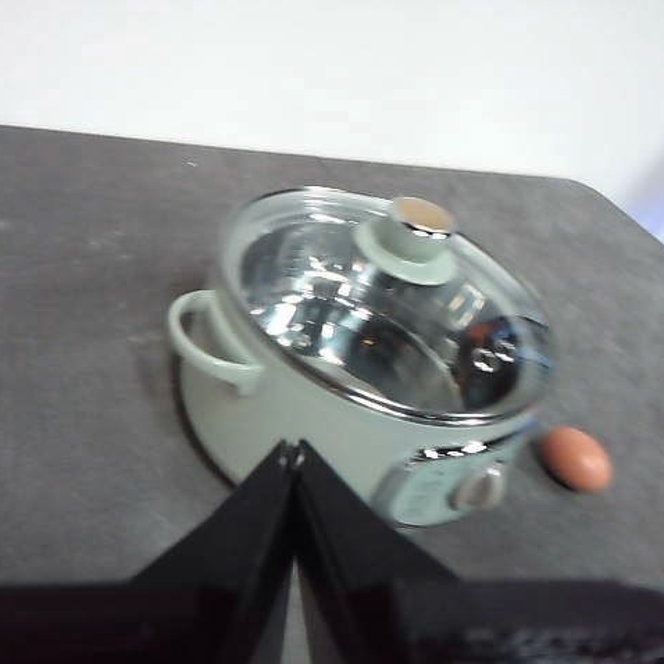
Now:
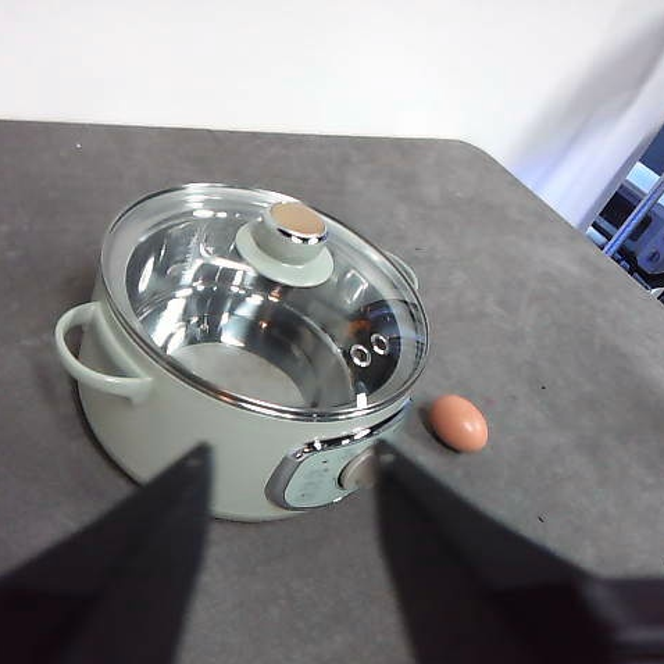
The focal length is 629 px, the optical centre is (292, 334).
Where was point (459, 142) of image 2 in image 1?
[569, 181]
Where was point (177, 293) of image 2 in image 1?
[284, 298]
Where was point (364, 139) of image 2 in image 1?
[469, 173]
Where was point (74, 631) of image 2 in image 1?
on the gripper
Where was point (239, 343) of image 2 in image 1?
[338, 361]
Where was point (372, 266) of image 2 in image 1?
[492, 280]
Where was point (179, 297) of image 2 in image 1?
[287, 303]
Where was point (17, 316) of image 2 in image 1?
[124, 313]
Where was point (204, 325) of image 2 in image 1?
[307, 335]
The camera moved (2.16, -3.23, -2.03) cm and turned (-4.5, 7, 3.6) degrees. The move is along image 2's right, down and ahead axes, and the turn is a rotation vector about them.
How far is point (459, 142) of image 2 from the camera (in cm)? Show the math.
In image 1: (569, 181)
Lens distortion: small
With the camera's turn undone = (569, 181) rotated by (4.5, -7, -3.6) degrees = (475, 121)
Disparity in y = 121 - 142 = -21 px
Pixels from centre = 121 - 334 = -213 px
Depth = (focal length · move down - pixels from centre · move ahead) / disparity = (629 · (-3.23) - (-213) · (-2.03)) / (-21) = (-2031.67 - 432.39) / (-21) = -2464.06 / (-21) = 117.3 cm
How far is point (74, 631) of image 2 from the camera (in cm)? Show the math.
In image 1: it moves with the camera, so can't triangulate
Estimated depth ≈ 6.8 cm
